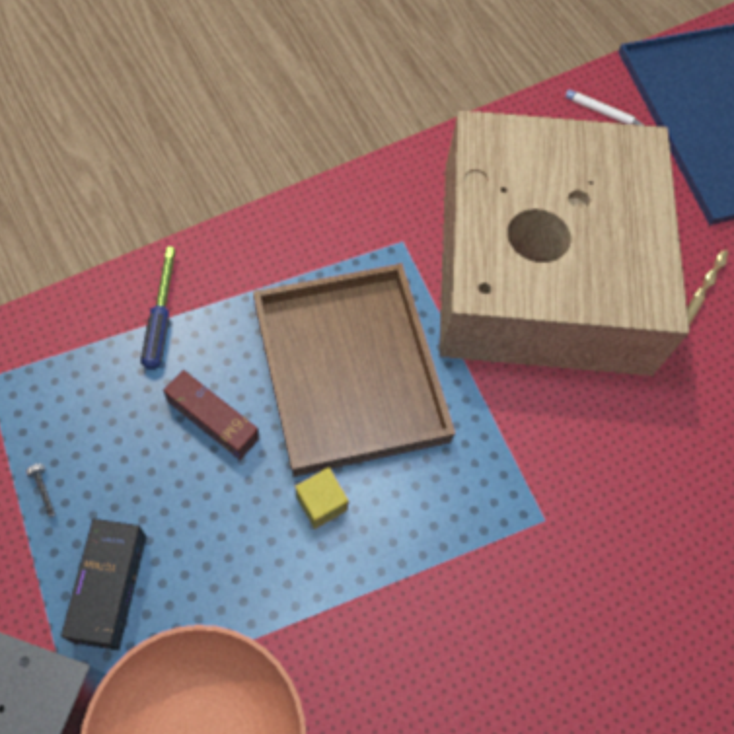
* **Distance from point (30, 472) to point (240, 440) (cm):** 16.3
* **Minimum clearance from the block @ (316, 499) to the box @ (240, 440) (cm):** 5.2
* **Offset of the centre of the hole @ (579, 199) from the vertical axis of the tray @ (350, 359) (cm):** 22.2
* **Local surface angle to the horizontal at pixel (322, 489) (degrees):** 0
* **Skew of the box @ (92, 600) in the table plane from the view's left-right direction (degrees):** 83
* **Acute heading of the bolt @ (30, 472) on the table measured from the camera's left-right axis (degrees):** 63
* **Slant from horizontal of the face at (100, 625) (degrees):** 0
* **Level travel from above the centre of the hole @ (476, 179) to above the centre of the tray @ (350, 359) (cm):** 17.4
